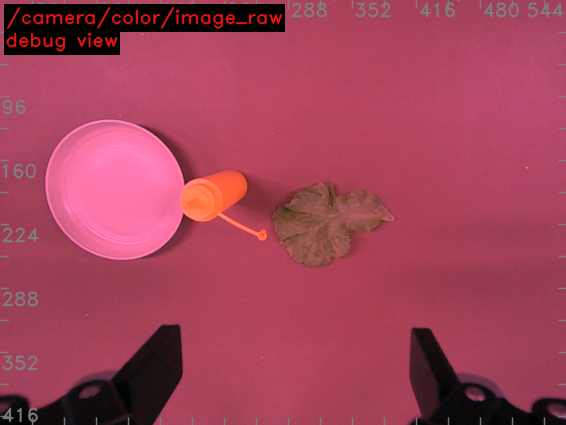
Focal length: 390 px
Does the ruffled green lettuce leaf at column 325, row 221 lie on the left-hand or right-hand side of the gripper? The ruffled green lettuce leaf at column 325, row 221? right.
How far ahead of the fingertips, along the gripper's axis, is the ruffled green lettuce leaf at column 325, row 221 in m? About 0.391 m along the axis.
